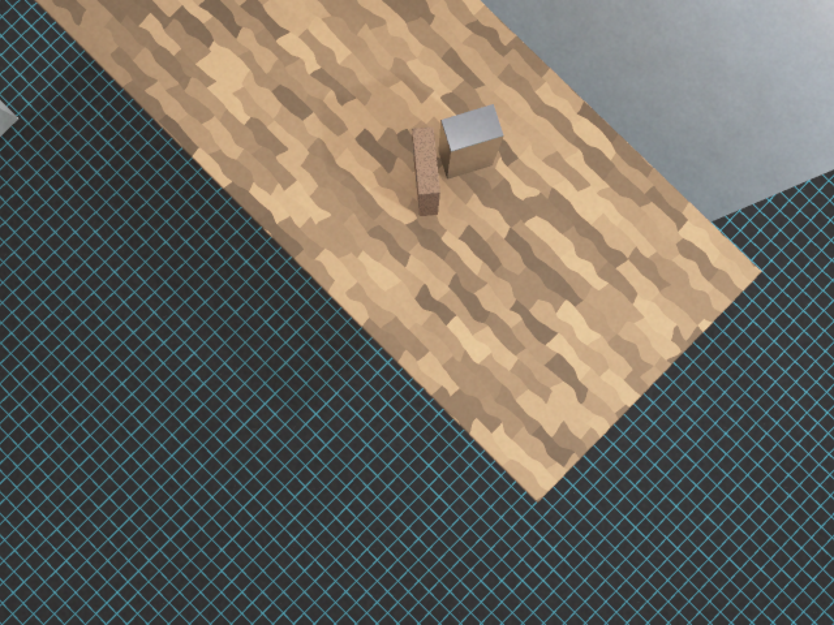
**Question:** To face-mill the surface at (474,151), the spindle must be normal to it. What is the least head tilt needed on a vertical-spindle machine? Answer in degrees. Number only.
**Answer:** 90

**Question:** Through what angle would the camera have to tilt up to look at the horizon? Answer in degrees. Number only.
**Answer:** 87

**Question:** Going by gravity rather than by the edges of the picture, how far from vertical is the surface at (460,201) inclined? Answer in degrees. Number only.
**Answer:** 90

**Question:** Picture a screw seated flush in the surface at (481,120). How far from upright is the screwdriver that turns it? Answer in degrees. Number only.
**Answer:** 0

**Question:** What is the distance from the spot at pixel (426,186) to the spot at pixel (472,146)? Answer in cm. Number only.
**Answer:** 9

